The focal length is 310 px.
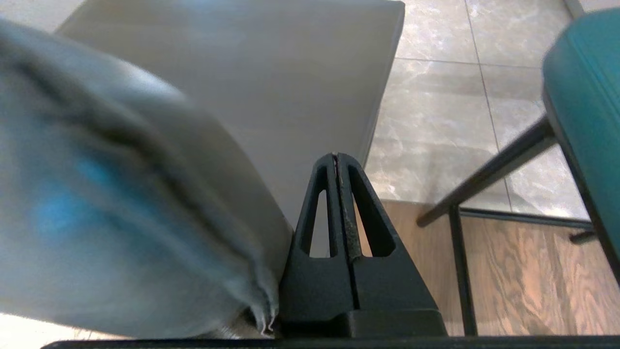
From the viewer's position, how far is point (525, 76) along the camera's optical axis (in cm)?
113.7

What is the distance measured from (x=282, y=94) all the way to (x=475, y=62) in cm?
114.8

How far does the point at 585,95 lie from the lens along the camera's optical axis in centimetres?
31.3

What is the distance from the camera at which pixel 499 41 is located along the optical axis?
48.77 inches

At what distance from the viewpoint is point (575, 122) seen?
0.319 meters

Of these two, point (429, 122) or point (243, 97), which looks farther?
point (429, 122)

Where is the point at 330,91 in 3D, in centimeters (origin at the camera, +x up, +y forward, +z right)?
(8.2, 30.4, 1.7)

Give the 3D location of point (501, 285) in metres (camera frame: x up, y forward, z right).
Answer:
(-0.275, 0.778, 0.471)

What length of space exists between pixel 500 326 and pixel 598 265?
32.1cm

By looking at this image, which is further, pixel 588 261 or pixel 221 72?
pixel 588 261

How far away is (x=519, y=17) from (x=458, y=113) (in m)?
0.648

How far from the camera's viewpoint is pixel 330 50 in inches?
13.05

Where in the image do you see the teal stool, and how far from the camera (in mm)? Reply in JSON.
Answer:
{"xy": [588, 97], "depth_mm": 310}

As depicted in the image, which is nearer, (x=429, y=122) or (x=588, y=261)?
(x=588, y=261)

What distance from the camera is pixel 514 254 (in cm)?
81.6

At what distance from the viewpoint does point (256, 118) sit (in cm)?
29.2

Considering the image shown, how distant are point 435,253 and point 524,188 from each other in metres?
0.349

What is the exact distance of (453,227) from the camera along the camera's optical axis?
705 mm
